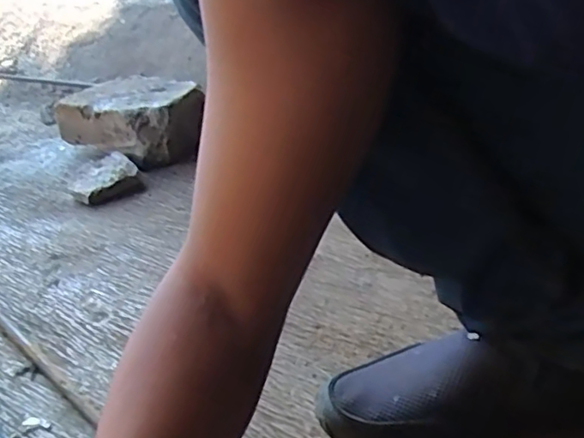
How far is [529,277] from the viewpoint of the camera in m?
0.409

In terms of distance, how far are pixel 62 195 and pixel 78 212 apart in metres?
0.081

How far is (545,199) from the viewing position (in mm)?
371

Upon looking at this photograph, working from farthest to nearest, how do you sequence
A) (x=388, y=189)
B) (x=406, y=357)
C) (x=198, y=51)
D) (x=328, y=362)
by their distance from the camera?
(x=198, y=51) → (x=328, y=362) → (x=406, y=357) → (x=388, y=189)

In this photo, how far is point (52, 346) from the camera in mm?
584

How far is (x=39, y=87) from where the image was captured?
1.401 m

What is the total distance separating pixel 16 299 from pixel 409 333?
43.9 centimetres

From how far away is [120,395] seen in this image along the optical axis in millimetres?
321

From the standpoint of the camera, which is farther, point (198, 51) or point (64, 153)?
point (198, 51)

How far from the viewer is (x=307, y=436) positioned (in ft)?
1.567

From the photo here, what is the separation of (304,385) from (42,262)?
39.2 centimetres

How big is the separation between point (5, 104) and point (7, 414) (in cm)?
103.4

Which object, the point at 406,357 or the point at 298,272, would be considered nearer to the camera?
the point at 298,272

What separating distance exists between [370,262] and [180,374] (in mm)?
400

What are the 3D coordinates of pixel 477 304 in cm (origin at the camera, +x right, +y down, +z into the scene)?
(12.6, 5.9, 41.5)

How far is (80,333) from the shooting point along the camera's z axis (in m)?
0.604

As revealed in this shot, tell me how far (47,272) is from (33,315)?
87mm

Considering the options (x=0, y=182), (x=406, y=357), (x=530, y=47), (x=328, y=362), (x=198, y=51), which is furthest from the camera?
(x=198, y=51)

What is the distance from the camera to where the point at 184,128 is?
97.5cm

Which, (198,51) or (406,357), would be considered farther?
(198,51)

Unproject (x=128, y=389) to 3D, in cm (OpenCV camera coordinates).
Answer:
(-9.1, 9.5, 32.0)

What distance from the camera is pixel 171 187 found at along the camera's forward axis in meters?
0.904

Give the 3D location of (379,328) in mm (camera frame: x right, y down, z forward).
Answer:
(86, 109, 593)
